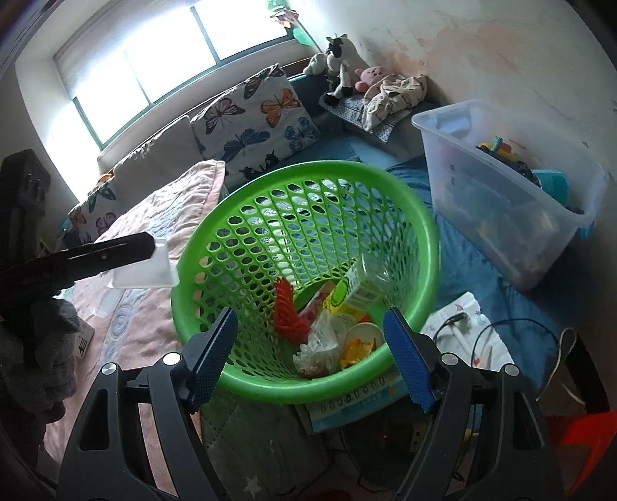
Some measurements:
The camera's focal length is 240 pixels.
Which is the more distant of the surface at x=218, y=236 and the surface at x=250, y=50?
the surface at x=250, y=50
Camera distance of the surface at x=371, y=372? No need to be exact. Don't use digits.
five inches
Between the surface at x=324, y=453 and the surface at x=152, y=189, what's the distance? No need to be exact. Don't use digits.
fifty-two inches
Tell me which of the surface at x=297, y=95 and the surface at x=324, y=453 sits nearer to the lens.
the surface at x=324, y=453
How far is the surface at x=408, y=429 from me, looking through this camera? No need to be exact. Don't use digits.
eleven inches
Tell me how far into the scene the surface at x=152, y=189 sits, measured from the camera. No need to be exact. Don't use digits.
forty-one inches
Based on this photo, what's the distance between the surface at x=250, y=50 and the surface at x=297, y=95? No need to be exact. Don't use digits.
forty inches
